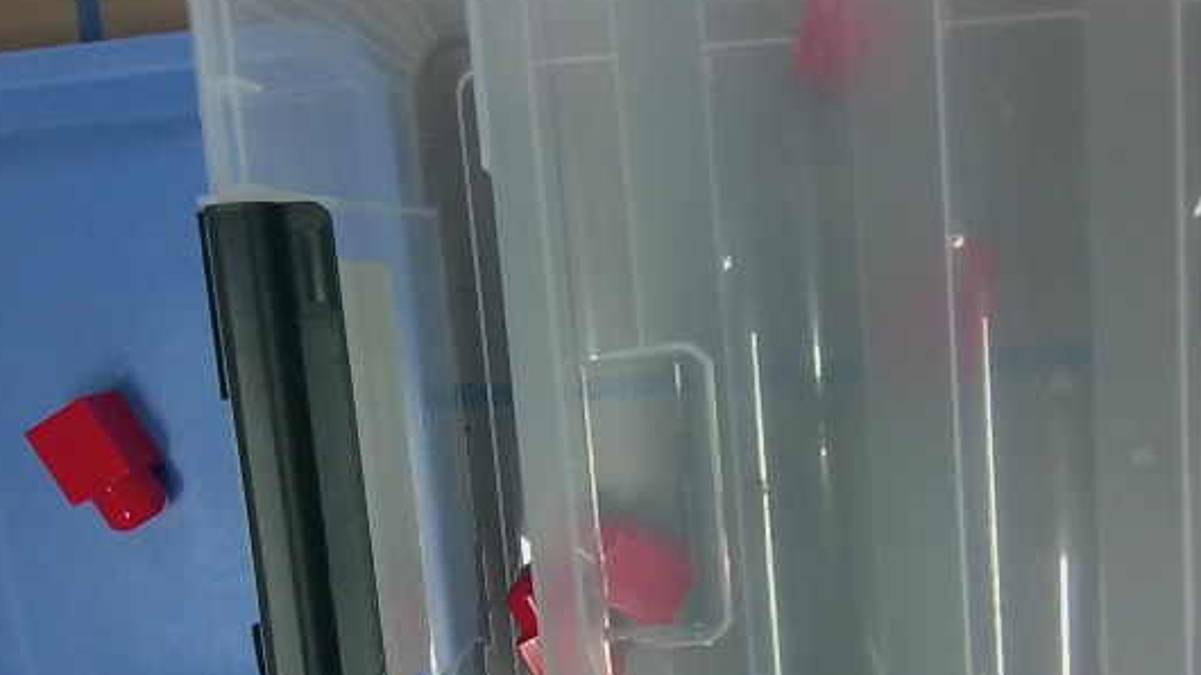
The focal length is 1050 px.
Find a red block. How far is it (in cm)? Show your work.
Pixel: (94, 447)
Edge pixels: (67, 407), (144, 522)
Span in the image = √((144 − 67)² + (522 − 407)²) = 138 px
Real span ≈ 5.7 cm
Distance = focal length × real span / span in the image = 1050 × 5.7 / 138 = 43.4 cm
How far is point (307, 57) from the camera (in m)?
0.328
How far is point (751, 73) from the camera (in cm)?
43.5
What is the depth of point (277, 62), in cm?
30.7
